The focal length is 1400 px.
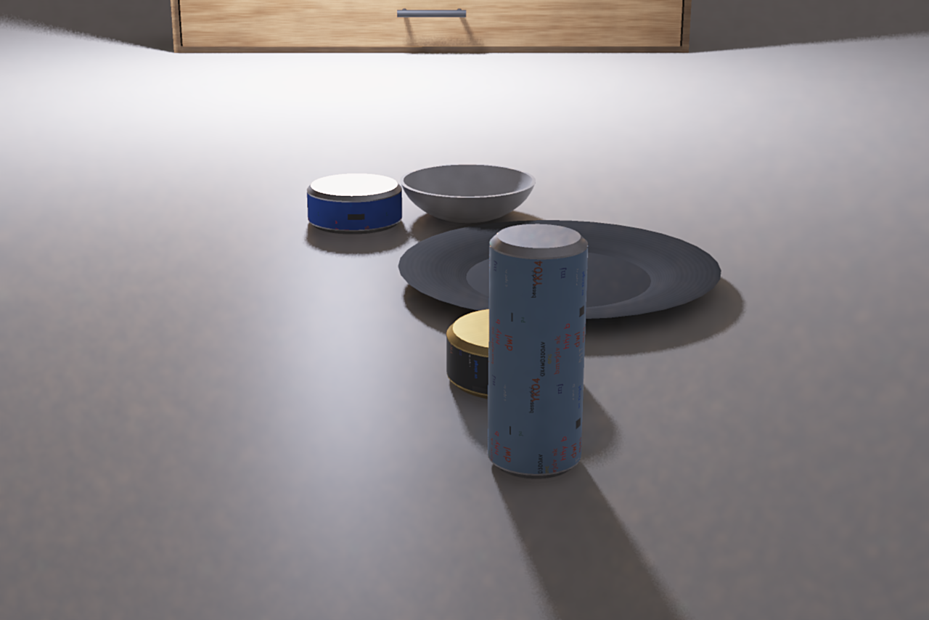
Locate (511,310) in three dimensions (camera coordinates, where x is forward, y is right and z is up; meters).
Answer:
(0.747, 0.025, 0.000)

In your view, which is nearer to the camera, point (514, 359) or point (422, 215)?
point (514, 359)

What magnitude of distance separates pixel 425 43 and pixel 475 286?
1.111 meters

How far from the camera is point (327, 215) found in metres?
1.223

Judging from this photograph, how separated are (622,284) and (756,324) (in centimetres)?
11.7

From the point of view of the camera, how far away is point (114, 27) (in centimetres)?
237.7

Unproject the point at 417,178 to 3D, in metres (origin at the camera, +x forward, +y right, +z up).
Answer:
(1.308, -0.044, 0.122)

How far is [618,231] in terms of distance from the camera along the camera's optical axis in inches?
46.84

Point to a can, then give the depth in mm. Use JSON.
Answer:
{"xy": [354, 203], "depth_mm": 1214}

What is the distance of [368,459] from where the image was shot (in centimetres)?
80.3

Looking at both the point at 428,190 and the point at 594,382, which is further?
the point at 428,190

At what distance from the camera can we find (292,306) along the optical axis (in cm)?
105.0

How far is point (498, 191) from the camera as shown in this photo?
1.317m

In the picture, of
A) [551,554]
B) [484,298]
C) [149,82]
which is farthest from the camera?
[149,82]

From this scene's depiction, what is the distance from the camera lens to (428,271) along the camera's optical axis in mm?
1092

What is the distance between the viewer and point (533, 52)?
214.1cm

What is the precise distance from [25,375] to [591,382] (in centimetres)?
37.1

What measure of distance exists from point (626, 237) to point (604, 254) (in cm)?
3.1
